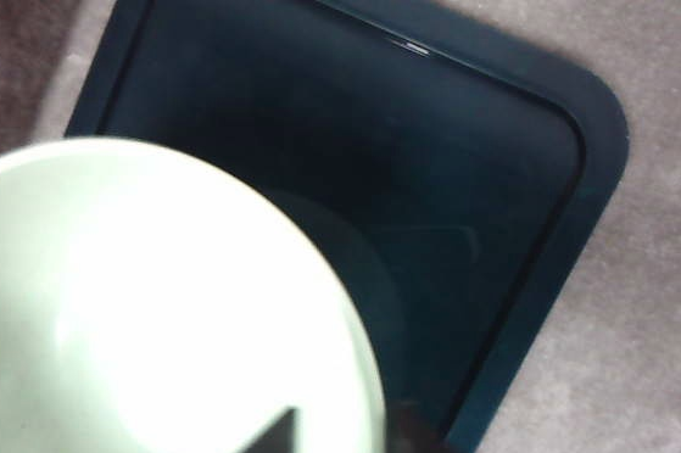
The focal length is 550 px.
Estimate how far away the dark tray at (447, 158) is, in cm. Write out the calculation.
True size ≈ 16.2 cm
Edges: (103, 39), (561, 283)
Size in the image = √((561 − 103)² + (283 − 39)²) = 519 px
Distance from the camera = focal length × true size ÷ size in the image = 550 × 16.2 ÷ 519 = 17.2 cm
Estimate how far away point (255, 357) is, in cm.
16.7
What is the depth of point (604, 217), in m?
0.166
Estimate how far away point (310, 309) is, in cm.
14.2
